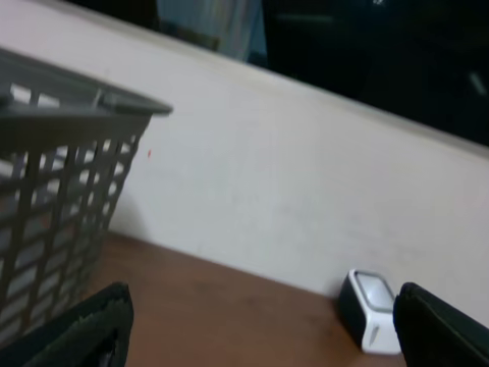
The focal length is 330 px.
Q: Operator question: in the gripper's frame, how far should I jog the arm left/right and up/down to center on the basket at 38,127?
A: Left 11.5 cm / up 2.4 cm
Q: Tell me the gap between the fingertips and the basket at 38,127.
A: About 15.0 cm
